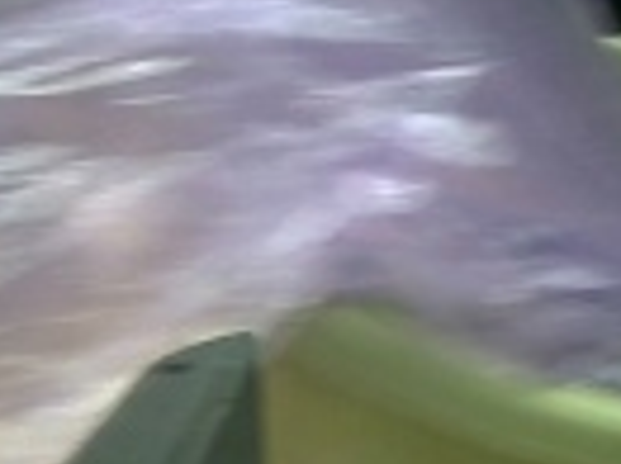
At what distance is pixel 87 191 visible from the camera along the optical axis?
6.81 inches

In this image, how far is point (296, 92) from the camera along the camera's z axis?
0.544 feet

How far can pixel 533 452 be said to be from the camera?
156 millimetres

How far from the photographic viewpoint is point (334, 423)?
0.615ft
